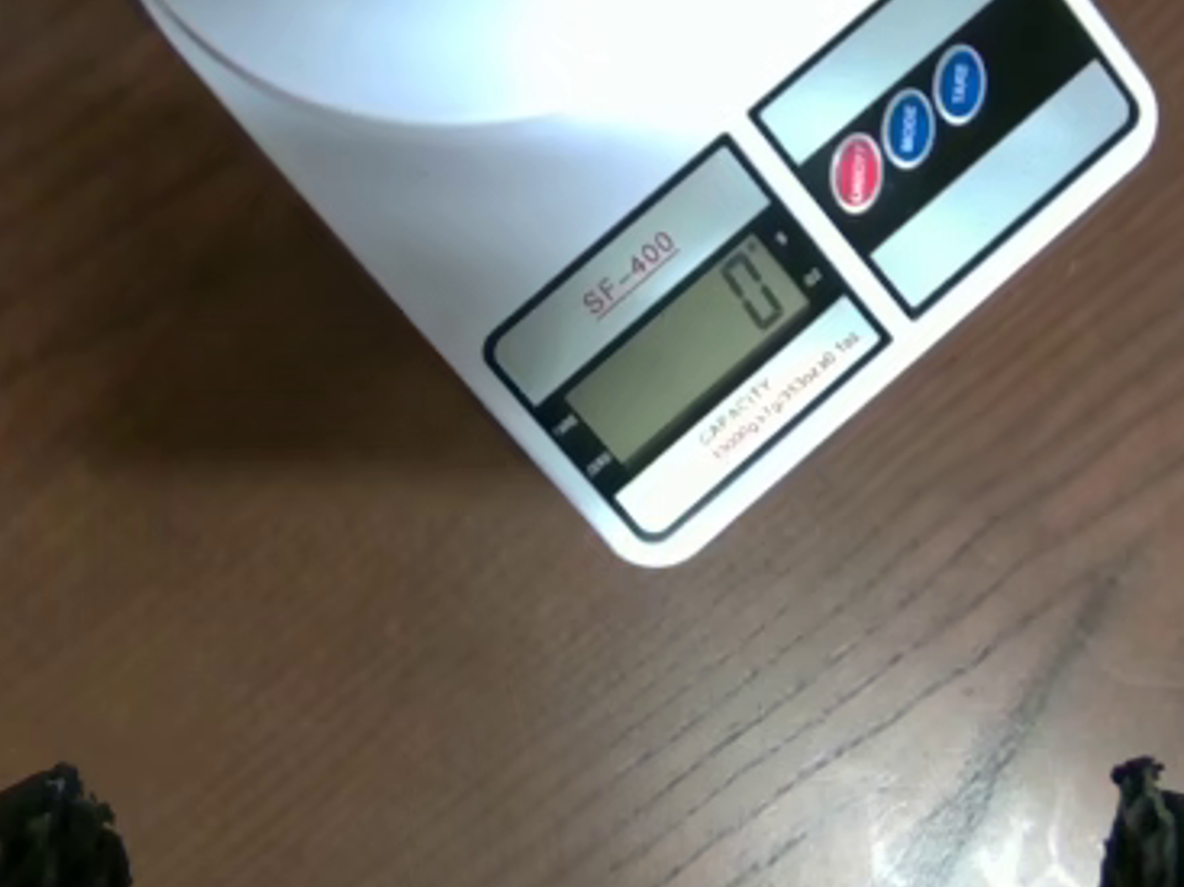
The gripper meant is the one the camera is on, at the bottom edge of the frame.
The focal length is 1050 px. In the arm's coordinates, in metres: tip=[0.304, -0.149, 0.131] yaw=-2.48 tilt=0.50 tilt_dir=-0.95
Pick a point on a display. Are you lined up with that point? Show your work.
Display: pixel (727, 314)
Going straight down, the gripper lands at: (599, 655)
Gap right in the image ≈ 0.026 m
Gap up in the image ≈ 0.074 m
Image right, in the arm's axes = (cos(yaw), sin(yaw)) = (cos(-2.48), sin(-2.48)) = (-0.789, -0.614)
Image up, in the arm's axes = (-sin(yaw), cos(yaw)) = (0.614, -0.789)
Move = gap right · image right + gap up · image up = 0.026 · (-0.789, -0.614) + 0.074 · (0.614, -0.789) = (0.025, -0.074) m
Goal = tip + move = (0.304, -0.149) + (0.025, -0.074) = (0.329, -0.223) m
Distance to move = √(0.025² + (-0.074)²) = 0.078 m
Lined up (within 0.02 m)? 0.078 ≥ 0.02, so no
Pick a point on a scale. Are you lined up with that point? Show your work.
Scale: pixel (692, 133)
Going straight down, the gripper lands at: (599, 655)
Gap right in the image ≈ 0.018 m
Gap up in the image ≈ 0.109 m
Image right, in the arm's axes = (cos(yaw), sin(yaw)) = (cos(-2.48), sin(-2.48)) = (-0.789, -0.614)
Image up, in the arm's axes = (-sin(yaw), cos(yaw)) = (0.614, -0.789)
Move = gap right · image right + gap up · image up = 0.018 · (-0.789, -0.614) + 0.109 · (0.614, -0.789) = (0.053, -0.097) m
Goal = tip + move = (0.304, -0.149) + (0.053, -0.097) = (0.357, -0.246) m
Distance to move = √(0.053² + (-0.097)²) = 0.111 m
Lined up (within 0.02 m)? 0.111 ≥ 0.02, so no
